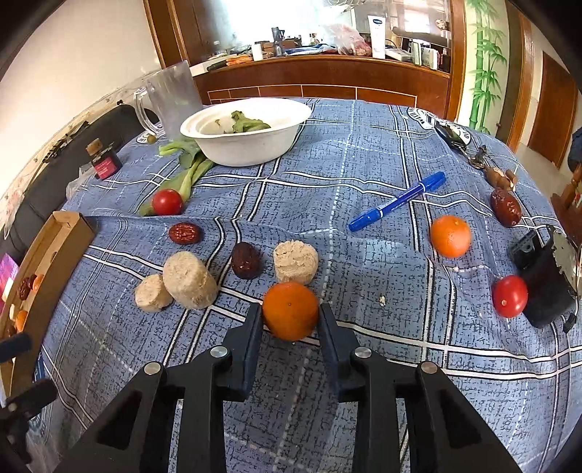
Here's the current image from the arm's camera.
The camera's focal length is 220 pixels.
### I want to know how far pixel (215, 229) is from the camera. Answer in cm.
17.5 cm.

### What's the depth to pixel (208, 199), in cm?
20.8 cm.

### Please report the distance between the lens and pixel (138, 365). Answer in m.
0.117 m.

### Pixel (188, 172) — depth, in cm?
23.7 cm.

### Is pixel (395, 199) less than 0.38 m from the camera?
Yes.

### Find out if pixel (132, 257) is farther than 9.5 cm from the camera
Yes.

